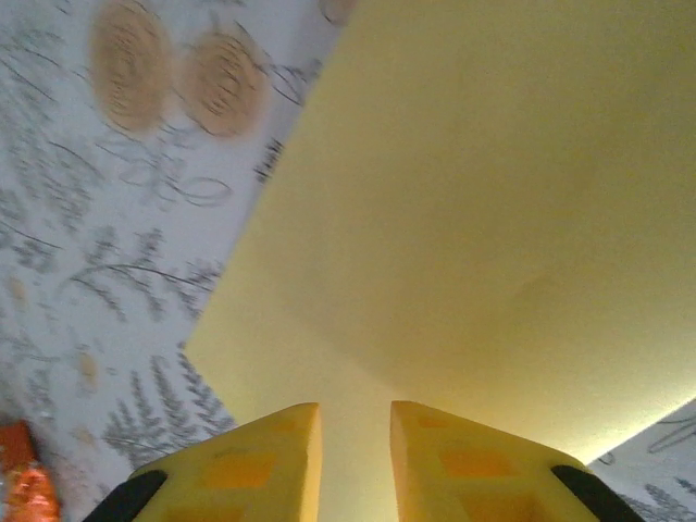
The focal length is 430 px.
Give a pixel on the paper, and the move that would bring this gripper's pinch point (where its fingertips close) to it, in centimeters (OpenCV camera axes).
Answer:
(488, 185), offset (2.7, -5.1, -0.6)

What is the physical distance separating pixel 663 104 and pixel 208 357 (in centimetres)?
13.8

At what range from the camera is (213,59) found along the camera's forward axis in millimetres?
114

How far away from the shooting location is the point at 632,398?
8.2cm

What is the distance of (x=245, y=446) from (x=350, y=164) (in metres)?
0.064

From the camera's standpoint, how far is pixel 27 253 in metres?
0.193

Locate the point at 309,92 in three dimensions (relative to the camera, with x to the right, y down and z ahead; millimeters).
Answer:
(-10, -41, 102)

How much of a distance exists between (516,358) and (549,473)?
33 mm

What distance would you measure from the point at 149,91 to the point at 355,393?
0.109 m

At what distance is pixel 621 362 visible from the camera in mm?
82

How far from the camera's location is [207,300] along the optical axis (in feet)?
0.452

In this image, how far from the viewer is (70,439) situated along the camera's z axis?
21.5cm

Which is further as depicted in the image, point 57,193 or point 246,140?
point 57,193

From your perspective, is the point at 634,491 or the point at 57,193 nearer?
the point at 634,491

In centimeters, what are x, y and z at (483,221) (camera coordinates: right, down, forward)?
(2.8, -0.8, 8.9)

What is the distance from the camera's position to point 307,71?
0.332ft

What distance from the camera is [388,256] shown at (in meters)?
0.102

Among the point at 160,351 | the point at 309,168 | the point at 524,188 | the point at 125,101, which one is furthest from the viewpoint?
the point at 160,351
